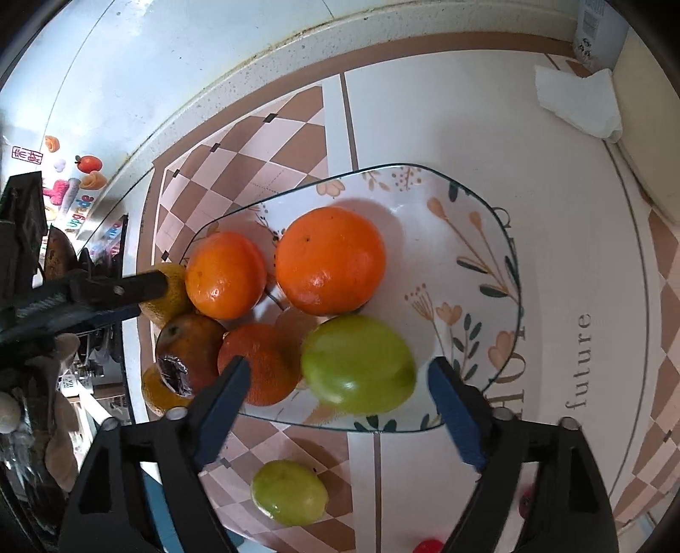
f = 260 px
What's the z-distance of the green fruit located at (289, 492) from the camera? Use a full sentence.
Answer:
The camera's distance to the green fruit located at (289, 492) comes out to 14.4 cm.
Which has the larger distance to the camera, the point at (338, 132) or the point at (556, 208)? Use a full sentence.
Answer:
Checking the point at (338, 132) against the point at (556, 208), the farther from the camera turns out to be the point at (338, 132).
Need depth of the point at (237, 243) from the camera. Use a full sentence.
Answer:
By my estimate, the point at (237, 243) is 16.6 cm from the camera.
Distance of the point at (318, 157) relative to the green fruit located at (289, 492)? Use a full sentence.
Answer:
A straight line from the green fruit located at (289, 492) to the point at (318, 157) would be 26.3 cm long.
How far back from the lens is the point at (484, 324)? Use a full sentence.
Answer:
The camera sees the point at (484, 324) at a depth of 13.0 cm.
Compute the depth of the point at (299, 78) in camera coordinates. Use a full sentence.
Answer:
The point at (299, 78) has a depth from the camera of 21.8 cm.
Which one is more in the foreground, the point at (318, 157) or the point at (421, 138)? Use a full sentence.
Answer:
Looking at the point at (318, 157) and the point at (421, 138), what sits nearer the lens is the point at (421, 138).
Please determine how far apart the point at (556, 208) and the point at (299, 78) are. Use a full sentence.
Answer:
The segment joining the point at (556, 208) and the point at (299, 78) has a length of 27.6 cm.
